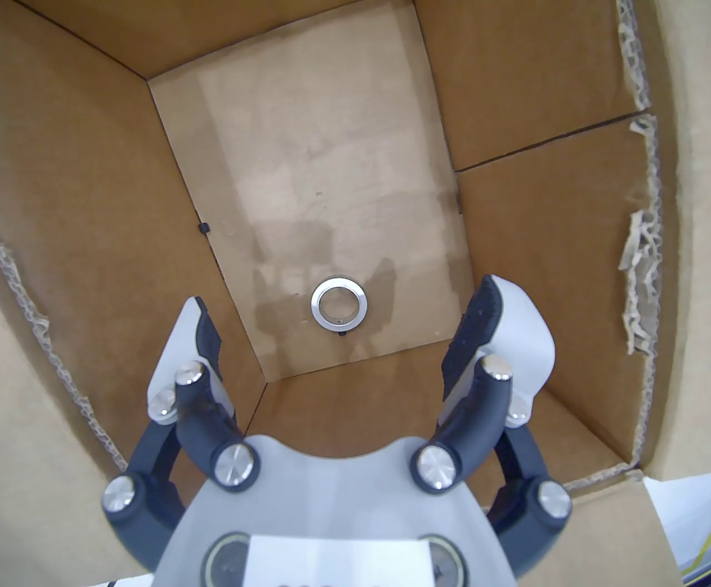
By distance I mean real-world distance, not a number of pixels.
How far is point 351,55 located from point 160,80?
0.15 metres

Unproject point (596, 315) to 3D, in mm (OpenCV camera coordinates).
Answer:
(111, 14, 108)

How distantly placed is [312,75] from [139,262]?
0.595 ft

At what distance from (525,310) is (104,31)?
0.27 metres

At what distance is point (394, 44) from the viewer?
190 mm

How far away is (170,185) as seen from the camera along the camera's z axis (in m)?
0.20

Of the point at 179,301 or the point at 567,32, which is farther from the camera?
the point at 179,301

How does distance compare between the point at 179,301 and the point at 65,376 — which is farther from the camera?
the point at 179,301

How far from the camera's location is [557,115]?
9.9 centimetres

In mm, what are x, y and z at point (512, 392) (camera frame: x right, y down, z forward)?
(51, 33, 77)

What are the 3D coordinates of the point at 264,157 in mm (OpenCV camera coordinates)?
(-65, -103, 213)

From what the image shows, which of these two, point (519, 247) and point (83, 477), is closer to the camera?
point (83, 477)

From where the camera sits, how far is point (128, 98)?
172mm

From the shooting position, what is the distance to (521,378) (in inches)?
3.02

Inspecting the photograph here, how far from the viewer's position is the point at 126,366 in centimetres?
12.7

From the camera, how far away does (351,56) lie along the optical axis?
19.3 centimetres

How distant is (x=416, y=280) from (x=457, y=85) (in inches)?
5.77

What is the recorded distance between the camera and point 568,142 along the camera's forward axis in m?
0.10

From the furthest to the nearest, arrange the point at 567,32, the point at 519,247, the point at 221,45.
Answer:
the point at 221,45 → the point at 519,247 → the point at 567,32

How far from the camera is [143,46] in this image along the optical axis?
16.3 cm

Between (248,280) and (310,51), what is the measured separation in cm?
19.2

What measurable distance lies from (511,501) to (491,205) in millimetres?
164

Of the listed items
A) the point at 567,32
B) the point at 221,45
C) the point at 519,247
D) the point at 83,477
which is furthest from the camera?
the point at 221,45
